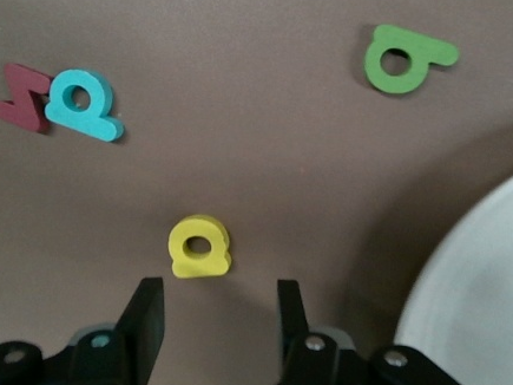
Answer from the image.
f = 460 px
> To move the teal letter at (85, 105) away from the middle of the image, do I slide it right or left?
left
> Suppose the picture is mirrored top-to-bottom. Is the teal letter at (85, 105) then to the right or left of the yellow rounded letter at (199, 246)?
left
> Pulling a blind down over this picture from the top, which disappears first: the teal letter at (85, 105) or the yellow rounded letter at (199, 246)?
the teal letter
